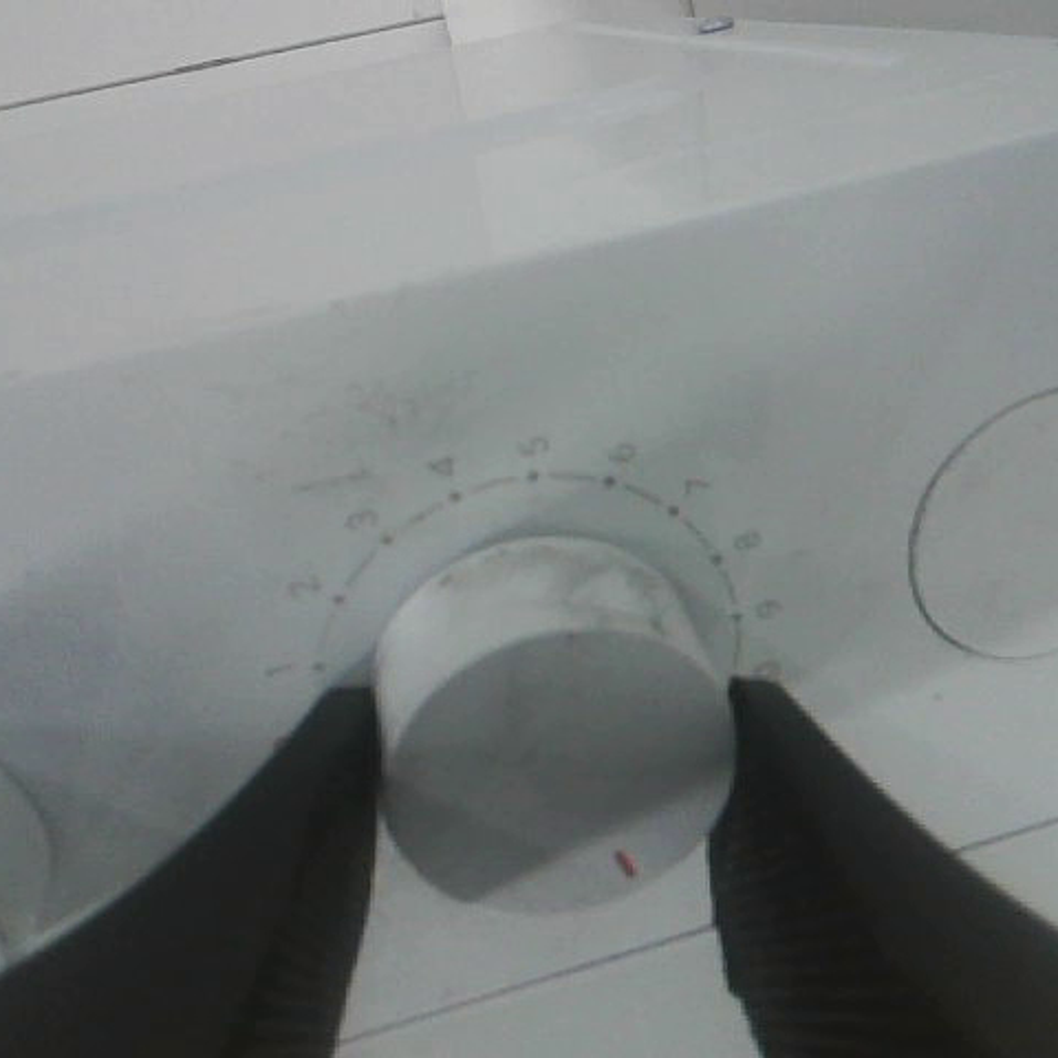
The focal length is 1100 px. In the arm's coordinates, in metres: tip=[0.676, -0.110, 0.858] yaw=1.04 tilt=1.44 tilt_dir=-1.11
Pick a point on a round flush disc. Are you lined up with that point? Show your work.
Round flush disc: at (1050, 519)
Where the gripper would land, going straight down: (540, 774)
Offset right in the image ≈ -0.014 m, after correcting for the viewing angle (in raw pixels, the point is right of the landing spot)
Offset up in the image ≈ -0.001 m
Image right, in the arm's axes = (cos(yaw), sin(yaw)) = (cos(1.04), sin(1.04)) = (0.506, 0.862)
Image up, in the arm's axes = (-sin(yaw), cos(yaw)) = (-0.862, 0.506)
Move = offset right · image right + offset up · image up = -0.014 · (0.506, 0.862) + (-0.001) · (-0.862, 0.506) = (-0.006, -0.013) m
Target = tip + move = (0.676, -0.110) + (-0.006, -0.013) = (0.670, -0.123) m
Length of the move = √((-0.006)² + (-0.013)²) = 0.014 m
Lined up (within 0.02 m)? 0.014 < 0.02, so yes
